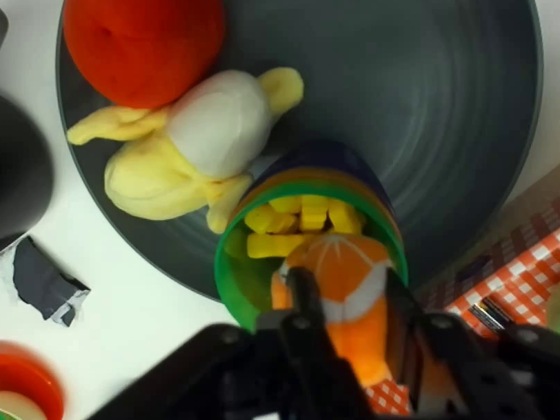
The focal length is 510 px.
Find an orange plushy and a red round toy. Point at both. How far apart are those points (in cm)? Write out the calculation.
Orange plushy: pixel (346, 260), depth ≈ 16.2 cm
Red round toy: pixel (144, 32), depth ≈ 21.8 cm
Offset across the image ≈ 12.2 cm
Depth offset = 21.8 - 16.2 = 5.6 cm
Straight-line distance = sqrt(offset across the image^2 + depth offset^2) = sqrt(12.2^2 + 5.6^2) = 13.4 cm
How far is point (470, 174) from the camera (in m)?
0.277
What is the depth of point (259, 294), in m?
0.236
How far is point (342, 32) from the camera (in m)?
0.271
